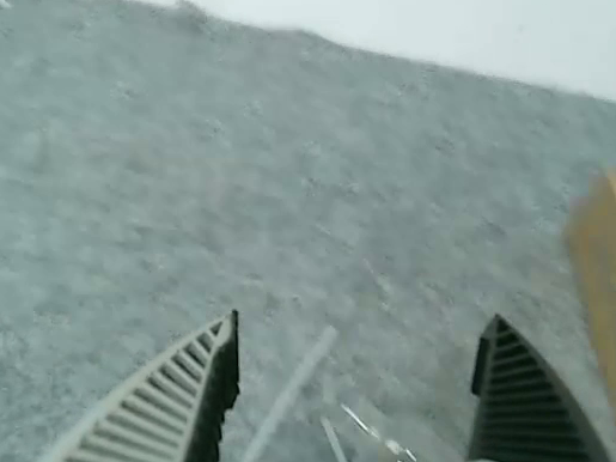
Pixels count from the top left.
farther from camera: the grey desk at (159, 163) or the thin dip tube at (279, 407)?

the grey desk

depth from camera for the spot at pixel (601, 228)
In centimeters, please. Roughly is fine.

29 centimeters

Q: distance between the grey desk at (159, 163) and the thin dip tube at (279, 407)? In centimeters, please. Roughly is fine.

15 centimeters

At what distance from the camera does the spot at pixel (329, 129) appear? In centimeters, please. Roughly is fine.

32 centimeters

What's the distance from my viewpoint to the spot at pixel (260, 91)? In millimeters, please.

340 millimeters

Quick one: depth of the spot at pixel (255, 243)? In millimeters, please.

267 millimeters

